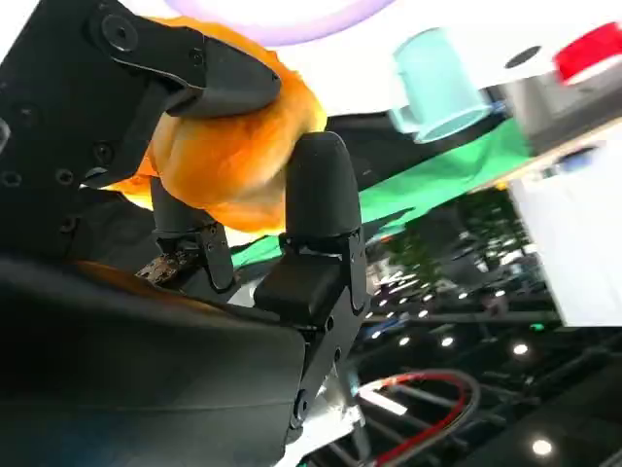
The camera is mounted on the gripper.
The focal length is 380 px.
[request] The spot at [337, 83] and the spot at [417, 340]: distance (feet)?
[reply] 17.4
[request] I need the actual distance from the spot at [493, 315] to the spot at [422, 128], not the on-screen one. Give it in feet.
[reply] 17.7
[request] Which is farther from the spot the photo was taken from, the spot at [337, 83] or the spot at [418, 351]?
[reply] spot at [418, 351]
